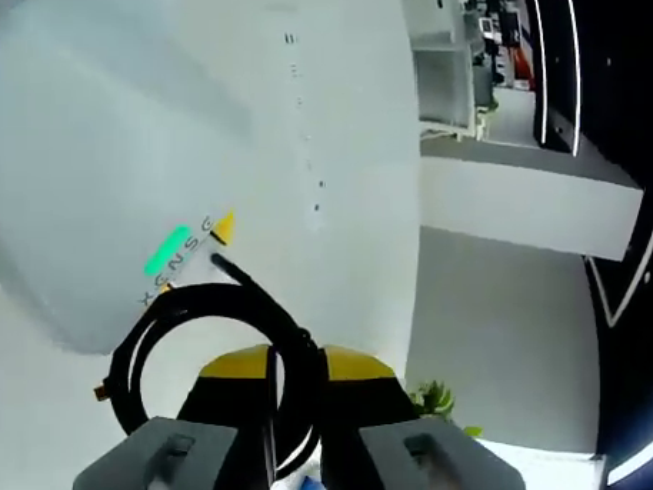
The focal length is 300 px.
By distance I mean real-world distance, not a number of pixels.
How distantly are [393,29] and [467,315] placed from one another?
2.538 m

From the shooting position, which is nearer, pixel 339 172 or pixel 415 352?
pixel 339 172

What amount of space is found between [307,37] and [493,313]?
9.302ft

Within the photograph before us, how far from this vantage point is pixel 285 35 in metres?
0.292

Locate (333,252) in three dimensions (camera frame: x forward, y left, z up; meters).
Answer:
(0.501, -0.012, -0.012)

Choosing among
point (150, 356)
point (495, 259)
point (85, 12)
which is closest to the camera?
point (85, 12)

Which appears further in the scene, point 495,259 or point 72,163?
point 495,259

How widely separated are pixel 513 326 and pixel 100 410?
2928mm

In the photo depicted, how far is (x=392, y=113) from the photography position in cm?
63.1

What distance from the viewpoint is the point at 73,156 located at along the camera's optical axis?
14.4cm

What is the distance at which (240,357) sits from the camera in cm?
9.6

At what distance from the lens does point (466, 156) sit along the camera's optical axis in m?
2.232

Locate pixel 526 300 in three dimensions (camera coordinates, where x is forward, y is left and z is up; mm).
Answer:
(2480, -1982, -589)

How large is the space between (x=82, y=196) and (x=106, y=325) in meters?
0.104

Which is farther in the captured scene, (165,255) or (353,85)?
(353,85)

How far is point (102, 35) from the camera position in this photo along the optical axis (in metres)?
0.126

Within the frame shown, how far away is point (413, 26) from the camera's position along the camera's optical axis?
1.579 metres

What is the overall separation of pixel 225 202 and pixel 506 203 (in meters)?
2.500

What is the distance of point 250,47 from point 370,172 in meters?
0.357

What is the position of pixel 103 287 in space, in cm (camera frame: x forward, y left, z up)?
(18.4, 16.8, -3.7)

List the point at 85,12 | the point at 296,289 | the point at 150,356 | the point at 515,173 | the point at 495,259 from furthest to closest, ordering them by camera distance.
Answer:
1. the point at 495,259
2. the point at 515,173
3. the point at 296,289
4. the point at 150,356
5. the point at 85,12

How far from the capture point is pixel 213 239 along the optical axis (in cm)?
27.6

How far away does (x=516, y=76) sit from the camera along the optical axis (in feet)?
11.287
